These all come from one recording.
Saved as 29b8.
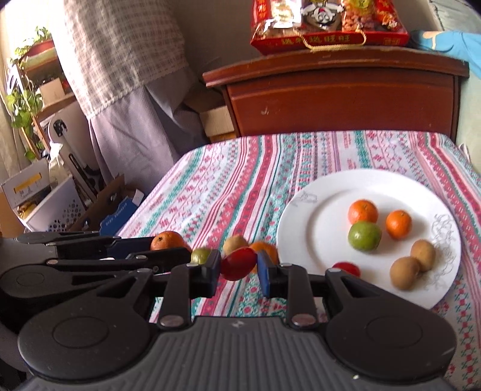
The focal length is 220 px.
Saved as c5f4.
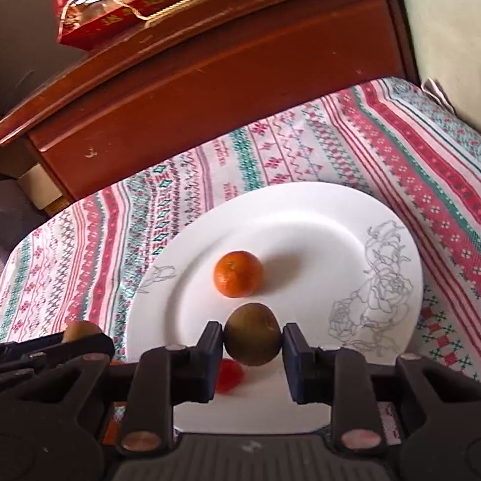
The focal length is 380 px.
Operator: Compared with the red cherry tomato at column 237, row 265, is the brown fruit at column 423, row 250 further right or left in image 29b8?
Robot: right
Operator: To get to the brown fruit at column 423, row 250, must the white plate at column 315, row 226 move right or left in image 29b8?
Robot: right
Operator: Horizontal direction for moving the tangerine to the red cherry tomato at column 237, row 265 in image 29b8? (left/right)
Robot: left
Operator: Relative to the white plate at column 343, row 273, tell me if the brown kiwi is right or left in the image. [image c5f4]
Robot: left
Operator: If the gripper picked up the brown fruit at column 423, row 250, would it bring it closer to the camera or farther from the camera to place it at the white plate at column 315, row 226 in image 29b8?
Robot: farther
